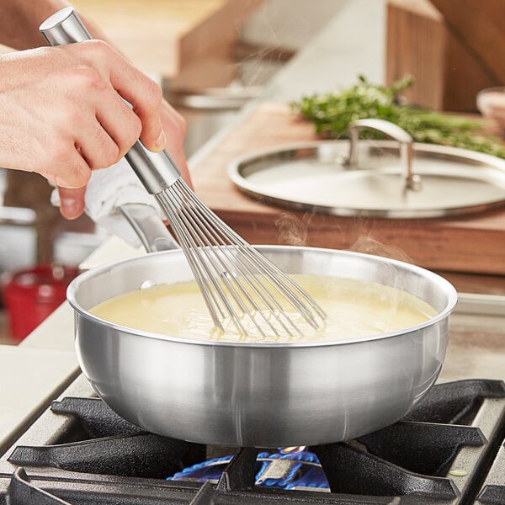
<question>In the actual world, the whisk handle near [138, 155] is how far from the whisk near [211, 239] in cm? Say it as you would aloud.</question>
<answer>Nine centimetres</answer>
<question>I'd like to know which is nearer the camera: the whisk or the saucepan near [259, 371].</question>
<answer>The saucepan</answer>
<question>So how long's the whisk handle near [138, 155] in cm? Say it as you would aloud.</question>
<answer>Thirteen centimetres</answer>
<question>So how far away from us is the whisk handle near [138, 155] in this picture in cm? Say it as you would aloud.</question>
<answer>Eighty-eight centimetres</answer>
